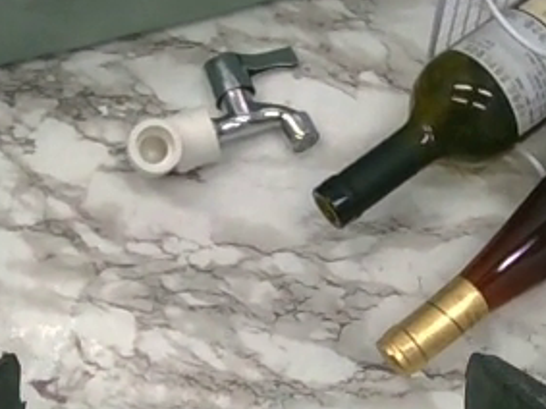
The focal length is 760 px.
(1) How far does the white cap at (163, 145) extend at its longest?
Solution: approximately 5.8 cm
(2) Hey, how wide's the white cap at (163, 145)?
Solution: approximately 3.3 cm
